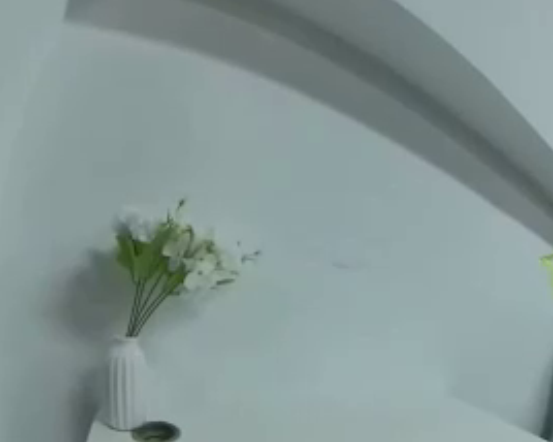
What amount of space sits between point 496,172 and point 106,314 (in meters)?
0.971

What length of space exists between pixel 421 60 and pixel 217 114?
1.338 ft

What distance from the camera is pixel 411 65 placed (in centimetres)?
62.6

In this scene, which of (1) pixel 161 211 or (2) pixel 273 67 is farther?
(2) pixel 273 67

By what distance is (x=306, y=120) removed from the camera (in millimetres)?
599

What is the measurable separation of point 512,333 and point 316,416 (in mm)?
767

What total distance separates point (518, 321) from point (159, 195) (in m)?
1.068

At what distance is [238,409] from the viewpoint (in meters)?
0.488

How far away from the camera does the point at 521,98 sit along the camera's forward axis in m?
0.593

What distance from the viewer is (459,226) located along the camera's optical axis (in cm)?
71.0

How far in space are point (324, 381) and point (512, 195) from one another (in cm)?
79.5

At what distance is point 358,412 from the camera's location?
0.514 meters

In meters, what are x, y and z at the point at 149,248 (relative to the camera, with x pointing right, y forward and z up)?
(-0.155, 0.399, -0.028)

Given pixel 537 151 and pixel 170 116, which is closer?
pixel 170 116

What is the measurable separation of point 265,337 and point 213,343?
0.089 metres

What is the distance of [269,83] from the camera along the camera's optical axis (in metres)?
0.583

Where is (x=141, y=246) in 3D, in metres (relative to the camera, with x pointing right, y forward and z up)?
(-0.165, 0.399, -0.025)

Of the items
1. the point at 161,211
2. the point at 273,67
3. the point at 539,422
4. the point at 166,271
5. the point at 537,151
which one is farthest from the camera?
the point at 539,422

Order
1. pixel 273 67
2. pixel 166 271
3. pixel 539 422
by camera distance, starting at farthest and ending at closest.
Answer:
1. pixel 539 422
2. pixel 273 67
3. pixel 166 271

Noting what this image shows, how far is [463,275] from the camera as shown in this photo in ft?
2.312

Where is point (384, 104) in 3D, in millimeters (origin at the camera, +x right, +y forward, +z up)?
(214, 659, 259)

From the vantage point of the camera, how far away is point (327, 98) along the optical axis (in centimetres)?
61.7

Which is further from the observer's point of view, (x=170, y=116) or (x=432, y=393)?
(x=432, y=393)
